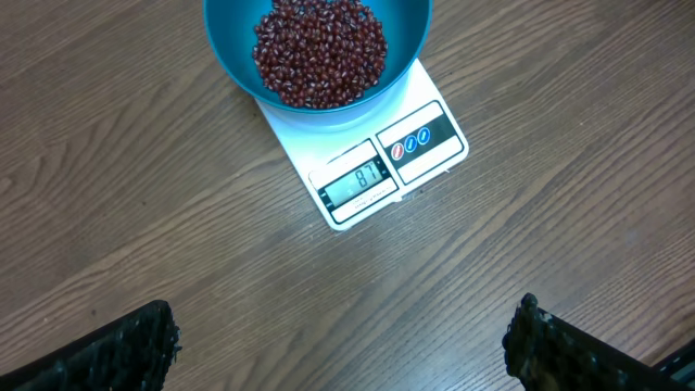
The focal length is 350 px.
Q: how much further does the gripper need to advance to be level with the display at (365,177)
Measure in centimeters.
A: About 23.5 centimetres
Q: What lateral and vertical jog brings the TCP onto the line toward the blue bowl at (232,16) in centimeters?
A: Left by 9.5 centimetres, up by 7.8 centimetres
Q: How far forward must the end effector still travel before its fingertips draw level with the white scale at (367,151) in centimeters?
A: About 24.5 centimetres
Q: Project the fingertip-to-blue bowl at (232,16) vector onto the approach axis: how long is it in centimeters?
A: About 25.3 centimetres
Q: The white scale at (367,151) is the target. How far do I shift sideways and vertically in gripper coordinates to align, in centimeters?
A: Right by 1.8 centimetres, down by 3.6 centimetres
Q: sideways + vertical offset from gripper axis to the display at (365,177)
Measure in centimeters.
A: Right by 1.6 centimetres, down by 5.8 centimetres
